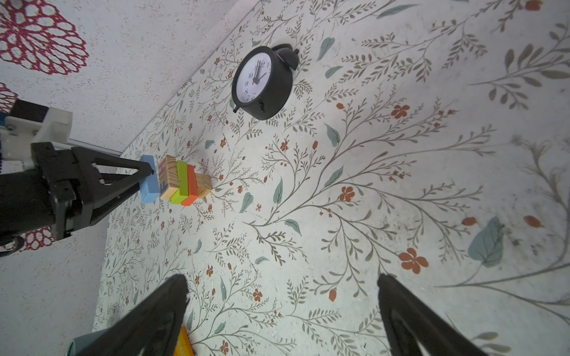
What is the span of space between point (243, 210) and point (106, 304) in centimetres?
56.8

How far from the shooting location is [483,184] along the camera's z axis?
148 mm

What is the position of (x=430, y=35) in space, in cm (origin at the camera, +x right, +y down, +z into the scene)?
(14.0, -12.3, 18.9)

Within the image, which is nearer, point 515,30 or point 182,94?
point 515,30

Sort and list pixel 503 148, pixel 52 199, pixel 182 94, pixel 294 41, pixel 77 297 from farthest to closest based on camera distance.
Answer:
1. pixel 77 297
2. pixel 182 94
3. pixel 294 41
4. pixel 52 199
5. pixel 503 148

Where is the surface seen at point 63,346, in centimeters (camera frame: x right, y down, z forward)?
(-65.5, 48.2, 59.3)

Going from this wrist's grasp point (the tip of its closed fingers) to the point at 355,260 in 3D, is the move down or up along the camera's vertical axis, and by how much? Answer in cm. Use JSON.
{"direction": "down", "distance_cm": 2.7}

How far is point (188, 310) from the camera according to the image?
0.33 metres

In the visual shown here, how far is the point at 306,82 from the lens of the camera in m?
0.27

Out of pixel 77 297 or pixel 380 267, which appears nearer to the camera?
pixel 380 267

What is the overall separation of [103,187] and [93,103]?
54.9 cm

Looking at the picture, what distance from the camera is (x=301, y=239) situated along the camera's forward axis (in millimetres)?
230

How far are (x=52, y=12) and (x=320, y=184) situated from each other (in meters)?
0.60

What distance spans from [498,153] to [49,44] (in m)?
0.77

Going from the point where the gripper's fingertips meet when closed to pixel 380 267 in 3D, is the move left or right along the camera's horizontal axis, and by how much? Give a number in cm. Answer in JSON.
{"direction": "right", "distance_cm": 8.8}

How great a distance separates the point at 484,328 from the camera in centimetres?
13.4

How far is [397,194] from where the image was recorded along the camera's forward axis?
7.10 inches

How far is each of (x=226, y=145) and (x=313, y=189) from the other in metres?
0.19

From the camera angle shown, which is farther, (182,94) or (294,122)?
(182,94)

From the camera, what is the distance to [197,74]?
1.591 feet

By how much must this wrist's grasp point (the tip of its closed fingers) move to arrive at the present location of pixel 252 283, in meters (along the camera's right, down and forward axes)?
(-0.040, 0.084, 0.165)

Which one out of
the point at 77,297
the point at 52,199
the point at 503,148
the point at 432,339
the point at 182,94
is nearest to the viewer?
the point at 432,339

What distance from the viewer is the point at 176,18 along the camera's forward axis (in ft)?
1.42

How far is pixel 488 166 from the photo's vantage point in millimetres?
148

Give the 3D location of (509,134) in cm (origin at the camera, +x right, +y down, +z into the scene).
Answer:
(16.5, -2.7, 14.5)

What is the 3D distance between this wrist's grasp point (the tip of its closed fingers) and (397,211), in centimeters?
13.4

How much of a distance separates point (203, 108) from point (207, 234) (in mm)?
252
